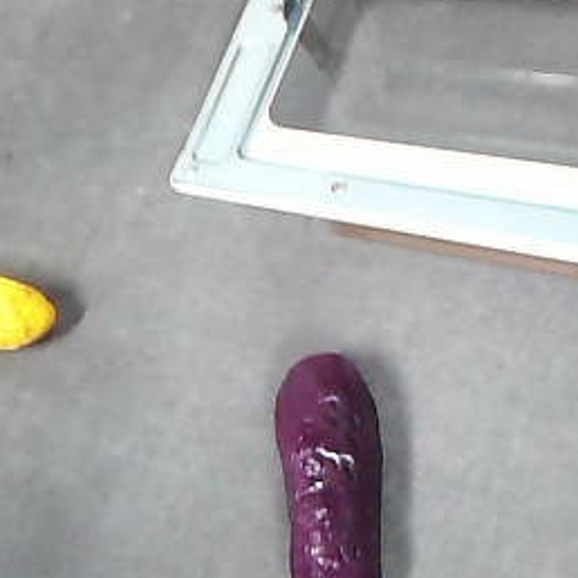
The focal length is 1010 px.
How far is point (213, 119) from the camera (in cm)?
48.6
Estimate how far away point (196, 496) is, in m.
0.465
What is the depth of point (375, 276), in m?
0.479
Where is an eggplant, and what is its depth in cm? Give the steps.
Position in the image: (330, 440)
Edge pixels: (292, 564), (379, 556)
Apparent span = √((379 - 292)² + (564 - 556)²) = 87 px
True span ≈ 3.5 cm
Distance = focal length · true span / apparent span = 1010 · 3.5 / 87 = 40.6 cm
